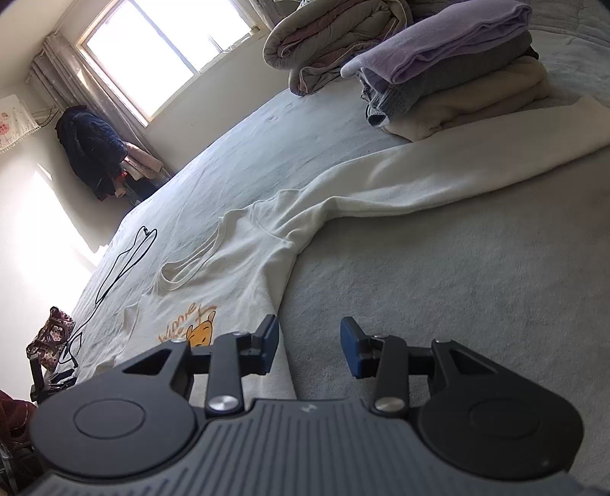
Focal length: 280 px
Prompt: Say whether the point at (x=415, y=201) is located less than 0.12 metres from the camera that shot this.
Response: no

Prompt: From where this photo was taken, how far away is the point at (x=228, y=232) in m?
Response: 0.375

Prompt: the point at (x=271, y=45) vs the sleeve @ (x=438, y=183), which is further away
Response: point at (x=271, y=45)

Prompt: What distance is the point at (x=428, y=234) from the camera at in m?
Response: 0.189

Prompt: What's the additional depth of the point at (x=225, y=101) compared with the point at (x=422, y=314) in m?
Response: 1.946

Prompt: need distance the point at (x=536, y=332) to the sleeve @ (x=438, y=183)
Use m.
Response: 0.142

